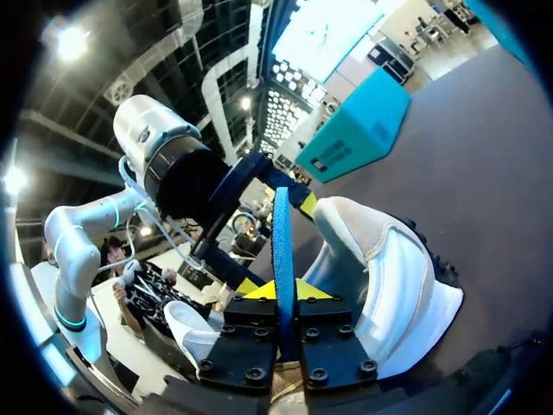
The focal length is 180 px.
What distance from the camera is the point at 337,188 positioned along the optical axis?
49.8 centimetres

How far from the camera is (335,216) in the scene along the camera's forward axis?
92 mm

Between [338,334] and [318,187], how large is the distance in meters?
0.676

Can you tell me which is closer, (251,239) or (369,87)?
(369,87)

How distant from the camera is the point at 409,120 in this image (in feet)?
1.080

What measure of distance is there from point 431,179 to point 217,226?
0.267m

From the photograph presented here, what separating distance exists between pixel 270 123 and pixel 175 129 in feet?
24.418

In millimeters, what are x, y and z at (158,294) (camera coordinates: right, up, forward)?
(-839, -527, 865)

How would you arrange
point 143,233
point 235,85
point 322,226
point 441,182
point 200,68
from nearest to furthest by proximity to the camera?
point 322,226
point 441,182
point 200,68
point 143,233
point 235,85

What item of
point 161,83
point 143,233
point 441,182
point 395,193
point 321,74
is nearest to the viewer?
point 441,182

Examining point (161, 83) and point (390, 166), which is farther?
point (161, 83)

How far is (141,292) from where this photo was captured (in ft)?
2.608

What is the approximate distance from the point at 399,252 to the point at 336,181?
0.492 meters

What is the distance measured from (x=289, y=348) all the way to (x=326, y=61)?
1.884 m

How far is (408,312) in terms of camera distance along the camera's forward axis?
0.209 feet

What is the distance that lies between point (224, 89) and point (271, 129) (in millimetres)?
2577

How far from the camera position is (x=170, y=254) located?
4574 mm

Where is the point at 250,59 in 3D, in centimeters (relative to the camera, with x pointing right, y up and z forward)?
(-131.8, 524.7, 448.0)

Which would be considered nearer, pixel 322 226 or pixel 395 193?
pixel 322 226

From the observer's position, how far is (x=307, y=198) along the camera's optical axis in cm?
17.1

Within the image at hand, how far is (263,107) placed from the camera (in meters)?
6.391

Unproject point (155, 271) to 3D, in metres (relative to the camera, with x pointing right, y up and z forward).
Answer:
(-0.937, -0.415, 0.975)

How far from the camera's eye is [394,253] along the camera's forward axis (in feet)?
0.251
